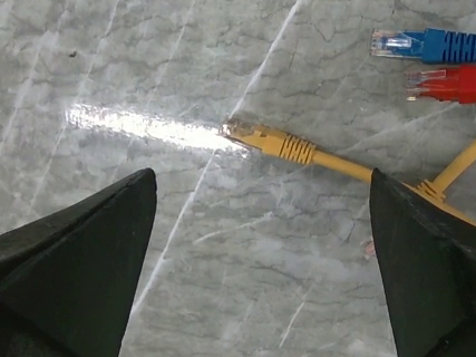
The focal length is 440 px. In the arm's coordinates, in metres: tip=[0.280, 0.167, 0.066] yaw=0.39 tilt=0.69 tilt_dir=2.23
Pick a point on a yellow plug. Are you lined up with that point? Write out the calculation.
Yellow plug: pixel (275, 143)
Spot straight below the gripper: (287, 147)
Error right in the image ≈ -0.005 m
Error up in the image ≈ 0.001 m
Image right, in the arm's axes = (cos(yaw), sin(yaw)) = (cos(0.39), sin(0.39)) = (0.925, 0.380)
Image up, in the arm's axes = (-sin(yaw), cos(yaw)) = (-0.380, 0.925)
Move = error right * image right + error up * image up = -0.005 * (0.925, 0.380) + 0.001 * (-0.380, 0.925) = (-0.005, -0.001) m
New position = tip + move = (0.280, 0.167) + (-0.005, -0.001) = (0.275, 0.166) m
Distance to move = sqrt((-0.005)^2 + (-0.001)^2) = 0.005 m
Lined up (within 0.02 m)? 0.005 < 0.02, so yes
